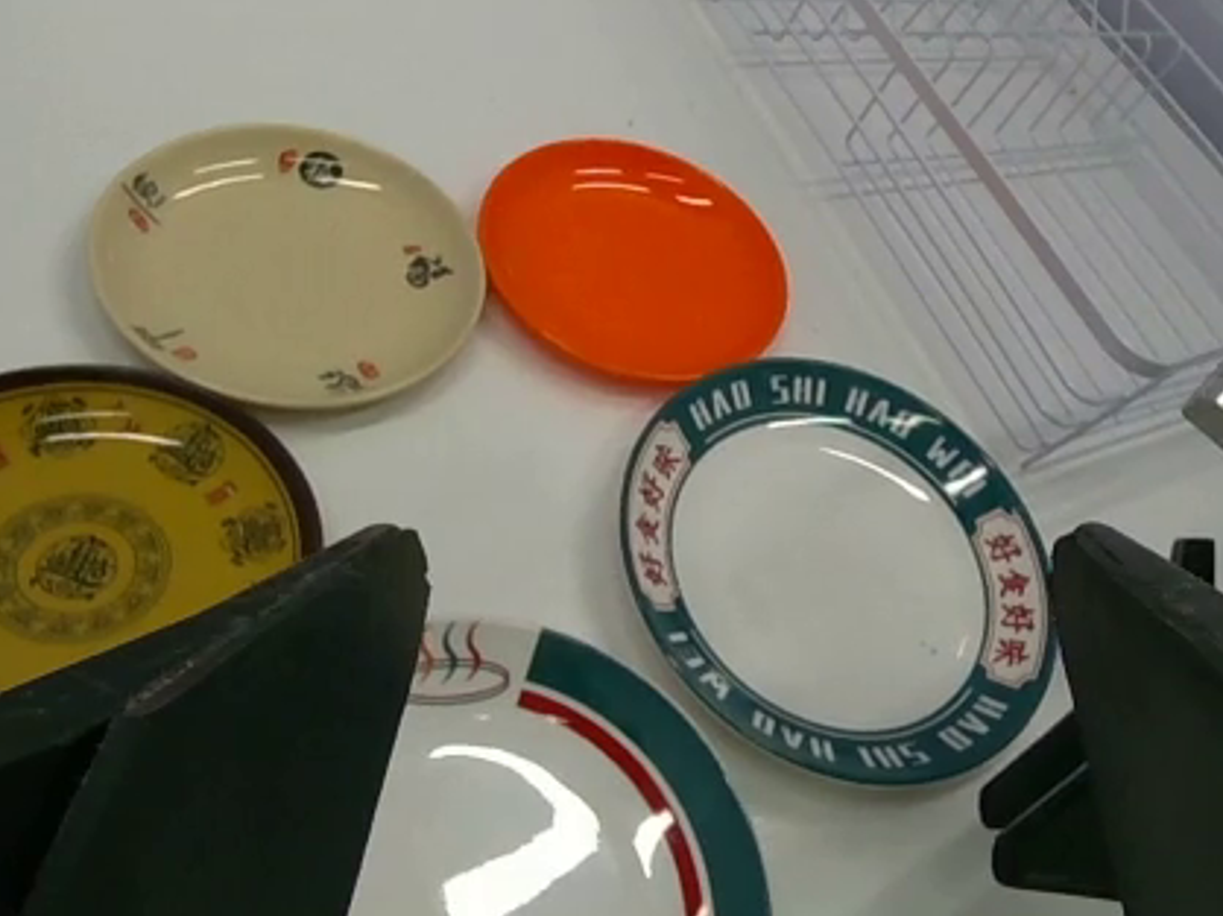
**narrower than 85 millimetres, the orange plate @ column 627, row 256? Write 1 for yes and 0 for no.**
0

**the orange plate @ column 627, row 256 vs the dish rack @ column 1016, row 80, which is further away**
dish rack

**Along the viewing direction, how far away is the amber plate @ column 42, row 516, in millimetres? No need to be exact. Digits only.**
382

